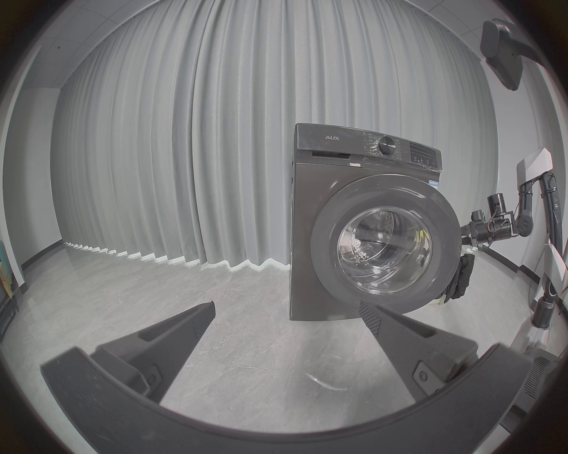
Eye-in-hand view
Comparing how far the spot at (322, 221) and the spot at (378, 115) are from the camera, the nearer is the spot at (322, 221).
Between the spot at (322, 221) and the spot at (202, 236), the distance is 93.6 cm.
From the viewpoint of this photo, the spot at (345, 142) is 41.6 cm away.
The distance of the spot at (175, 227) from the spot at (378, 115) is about 172.2 cm.
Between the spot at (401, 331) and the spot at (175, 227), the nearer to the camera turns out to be the spot at (401, 331).
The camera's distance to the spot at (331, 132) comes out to 41.2 cm.
